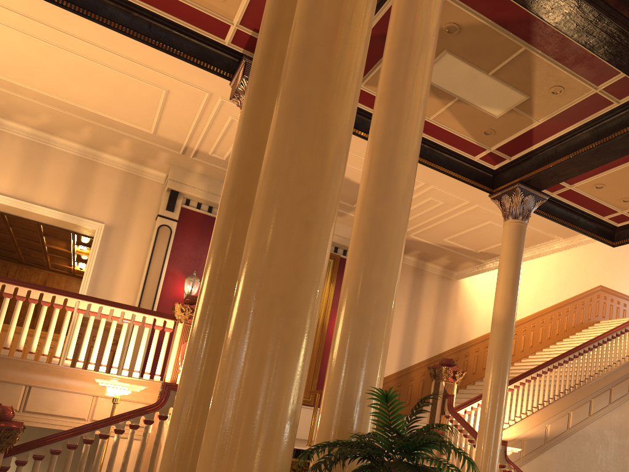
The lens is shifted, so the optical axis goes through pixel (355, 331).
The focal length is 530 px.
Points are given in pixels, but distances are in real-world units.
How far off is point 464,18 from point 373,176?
332 cm

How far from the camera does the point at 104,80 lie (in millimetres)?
7862

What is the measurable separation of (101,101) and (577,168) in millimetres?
7342

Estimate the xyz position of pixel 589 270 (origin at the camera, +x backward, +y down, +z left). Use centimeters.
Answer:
(-1652, -189, -718)

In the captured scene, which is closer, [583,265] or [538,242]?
[538,242]

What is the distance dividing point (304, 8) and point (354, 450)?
1910mm

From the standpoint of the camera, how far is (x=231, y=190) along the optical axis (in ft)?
9.48

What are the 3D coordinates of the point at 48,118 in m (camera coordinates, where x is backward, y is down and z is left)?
(-9.26, -3.69, 5.39)

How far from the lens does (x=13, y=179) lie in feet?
31.5

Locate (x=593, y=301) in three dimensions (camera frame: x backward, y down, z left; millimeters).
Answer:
(-16463, -917, -7297)

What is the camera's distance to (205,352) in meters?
2.71

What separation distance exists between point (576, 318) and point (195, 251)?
37.0 feet

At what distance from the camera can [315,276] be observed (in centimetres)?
210

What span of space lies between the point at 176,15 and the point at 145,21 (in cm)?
39

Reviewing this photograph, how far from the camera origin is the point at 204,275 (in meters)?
2.86

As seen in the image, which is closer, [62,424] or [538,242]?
[62,424]

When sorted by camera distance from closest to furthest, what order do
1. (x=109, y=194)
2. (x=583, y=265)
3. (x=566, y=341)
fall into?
(x=109, y=194) < (x=566, y=341) < (x=583, y=265)

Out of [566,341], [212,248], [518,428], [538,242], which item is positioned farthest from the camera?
[566,341]

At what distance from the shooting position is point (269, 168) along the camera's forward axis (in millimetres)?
2145

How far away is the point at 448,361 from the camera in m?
8.91

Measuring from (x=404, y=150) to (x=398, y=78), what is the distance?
1.63 feet

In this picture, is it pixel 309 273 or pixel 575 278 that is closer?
pixel 309 273

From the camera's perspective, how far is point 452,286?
45.9 ft
